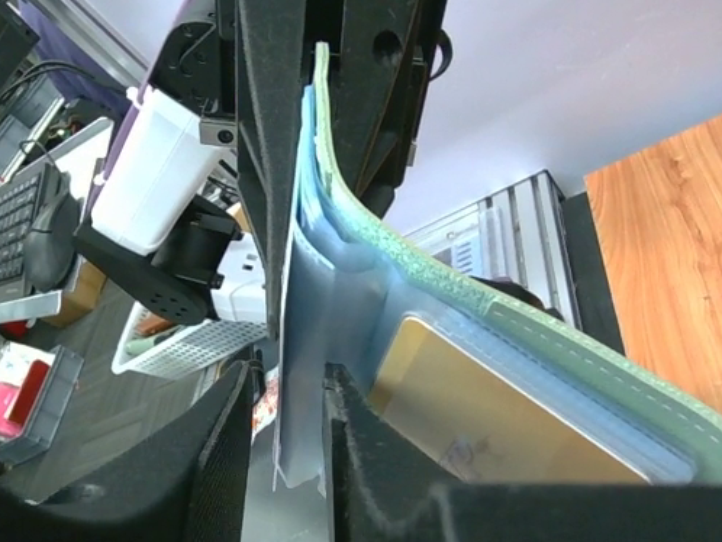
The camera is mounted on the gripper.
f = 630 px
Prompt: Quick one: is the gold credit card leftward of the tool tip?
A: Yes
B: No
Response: B

